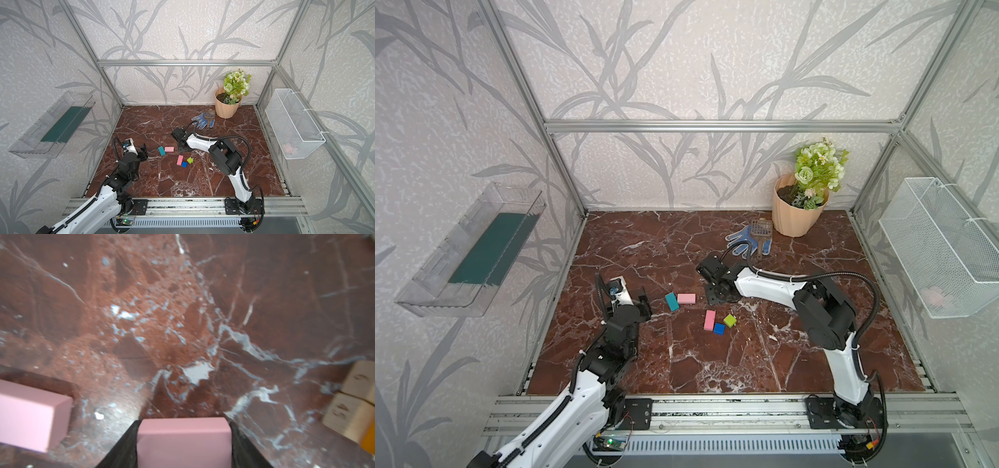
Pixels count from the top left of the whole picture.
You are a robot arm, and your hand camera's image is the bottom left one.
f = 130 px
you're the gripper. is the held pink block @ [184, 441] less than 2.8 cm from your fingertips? Yes.
